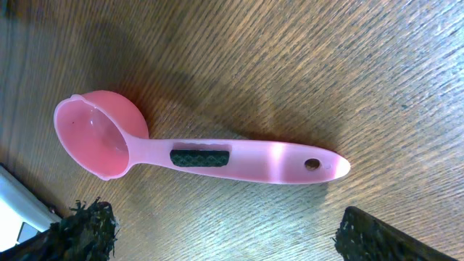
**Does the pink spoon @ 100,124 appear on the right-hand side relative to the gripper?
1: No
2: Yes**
1

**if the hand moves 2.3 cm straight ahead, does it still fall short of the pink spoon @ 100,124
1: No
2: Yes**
2

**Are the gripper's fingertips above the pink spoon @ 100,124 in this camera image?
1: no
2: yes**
1

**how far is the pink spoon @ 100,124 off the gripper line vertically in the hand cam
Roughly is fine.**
2 cm up

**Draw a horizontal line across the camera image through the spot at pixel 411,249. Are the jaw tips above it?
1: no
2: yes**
2

